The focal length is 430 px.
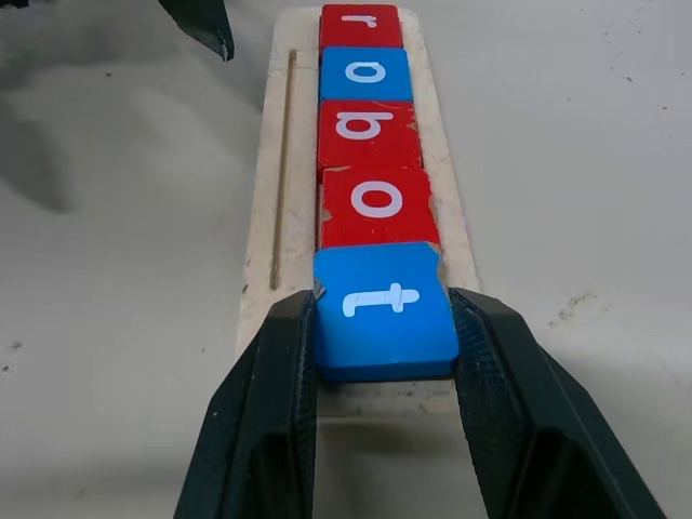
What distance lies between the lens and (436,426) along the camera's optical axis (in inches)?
3.57

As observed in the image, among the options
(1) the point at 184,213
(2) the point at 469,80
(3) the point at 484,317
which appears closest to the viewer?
(3) the point at 484,317

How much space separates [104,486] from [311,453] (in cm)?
4.7

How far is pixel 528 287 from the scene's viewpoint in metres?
0.111

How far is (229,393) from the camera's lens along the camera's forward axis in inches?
2.56

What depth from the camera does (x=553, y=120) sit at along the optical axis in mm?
146

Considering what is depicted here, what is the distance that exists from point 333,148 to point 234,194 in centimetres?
3.3

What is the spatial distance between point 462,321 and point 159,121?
0.125m

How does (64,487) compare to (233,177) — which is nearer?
(64,487)

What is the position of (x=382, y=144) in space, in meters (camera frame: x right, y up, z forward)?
(0.012, 0.035, 0.129)

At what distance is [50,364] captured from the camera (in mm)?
101

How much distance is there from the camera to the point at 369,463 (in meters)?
0.087

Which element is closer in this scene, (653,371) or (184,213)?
(653,371)

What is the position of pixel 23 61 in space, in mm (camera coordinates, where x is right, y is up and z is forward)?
(-128, 80, 170)

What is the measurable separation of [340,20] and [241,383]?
154 millimetres

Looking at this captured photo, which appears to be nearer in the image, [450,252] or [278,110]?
[450,252]

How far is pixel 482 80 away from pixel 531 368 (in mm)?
127

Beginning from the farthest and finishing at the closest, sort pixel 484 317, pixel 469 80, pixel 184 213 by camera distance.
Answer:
pixel 469 80 > pixel 184 213 > pixel 484 317

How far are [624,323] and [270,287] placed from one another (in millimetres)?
89

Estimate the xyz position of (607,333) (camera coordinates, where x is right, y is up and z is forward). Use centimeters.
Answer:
(6.6, -1.9, 10.4)

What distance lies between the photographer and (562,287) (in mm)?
111

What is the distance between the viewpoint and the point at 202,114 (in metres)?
0.151

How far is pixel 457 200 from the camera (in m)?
0.123
